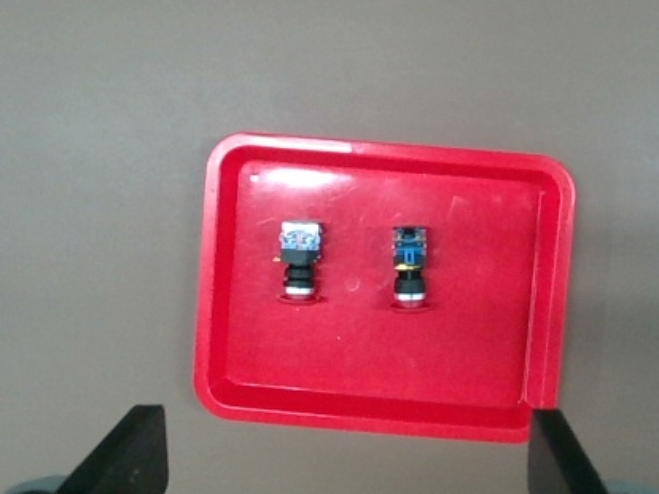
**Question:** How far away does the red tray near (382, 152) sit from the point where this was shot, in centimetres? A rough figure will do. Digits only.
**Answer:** 56

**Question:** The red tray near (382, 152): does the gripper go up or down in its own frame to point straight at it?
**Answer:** up

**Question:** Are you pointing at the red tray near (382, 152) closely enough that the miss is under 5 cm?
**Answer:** no

